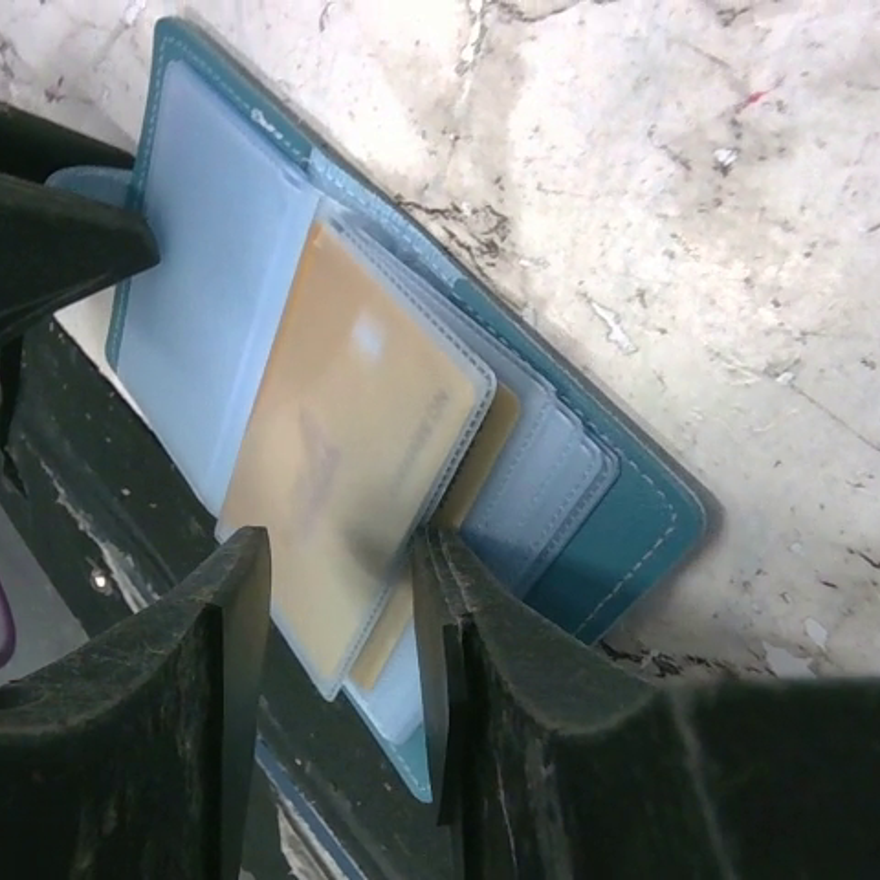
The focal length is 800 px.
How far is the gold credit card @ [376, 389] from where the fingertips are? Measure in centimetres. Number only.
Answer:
3.0
